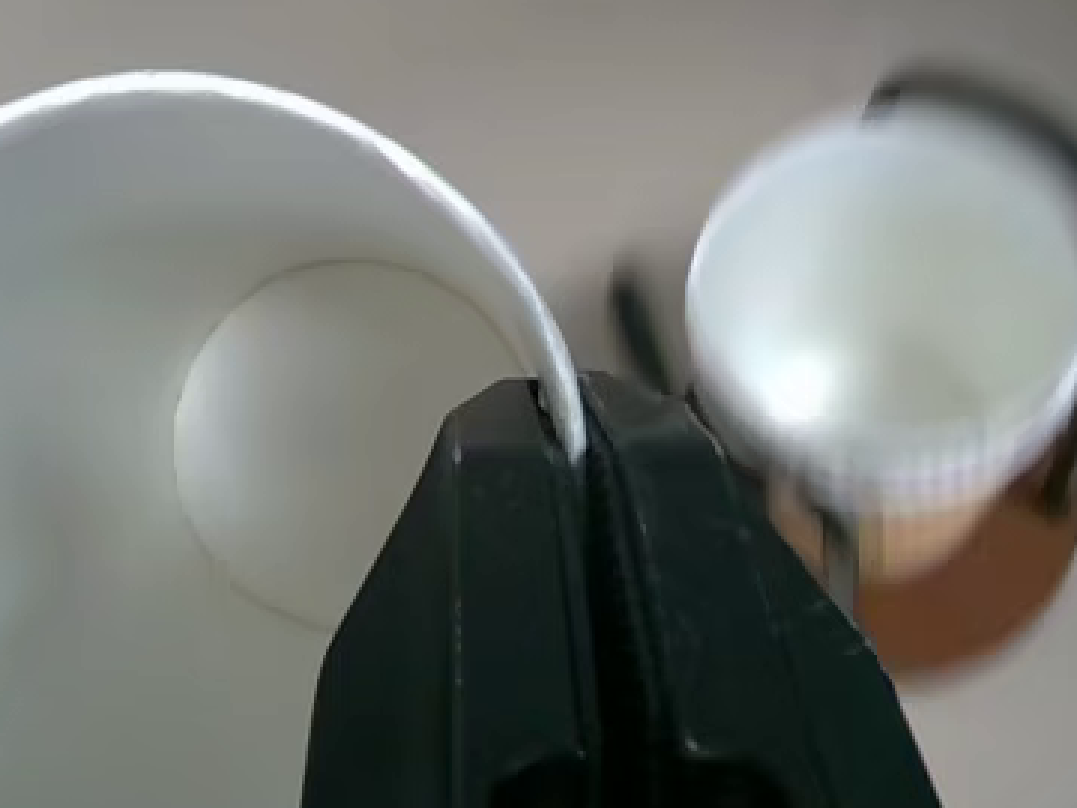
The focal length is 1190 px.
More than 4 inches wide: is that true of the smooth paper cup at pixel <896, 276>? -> No.
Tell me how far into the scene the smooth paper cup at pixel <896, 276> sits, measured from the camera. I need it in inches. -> 9.7
